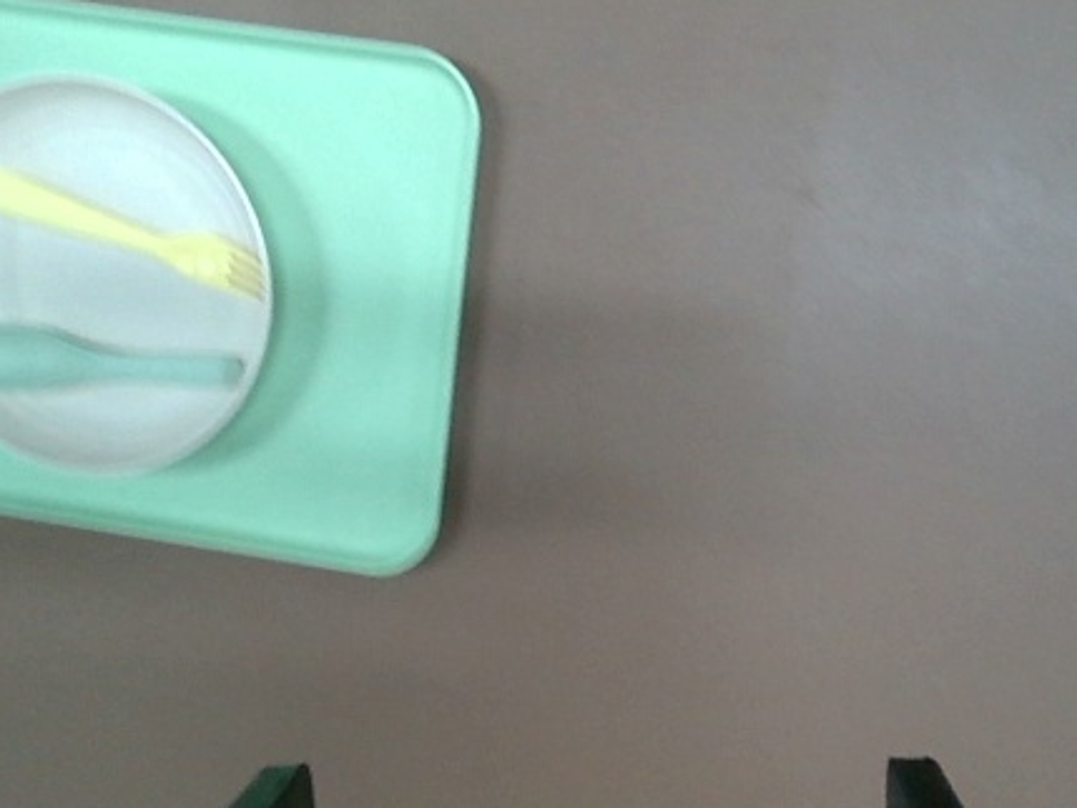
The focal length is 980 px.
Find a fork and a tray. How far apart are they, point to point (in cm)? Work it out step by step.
Fork: pixel (217, 262), depth: about 48.9 cm
Tray: pixel (350, 136), depth: about 48.2 cm
Gap across the image: about 9.3 cm
Depth gap = 48.9 - 48.2 = 0.7 cm
Straight-line distance = sqrt(gap across the image^2 + depth gap^2) = sqrt(9.3^2 + 0.7^2) = 9.3 cm
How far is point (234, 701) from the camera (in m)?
0.54
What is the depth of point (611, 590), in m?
0.51
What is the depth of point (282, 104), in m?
0.48
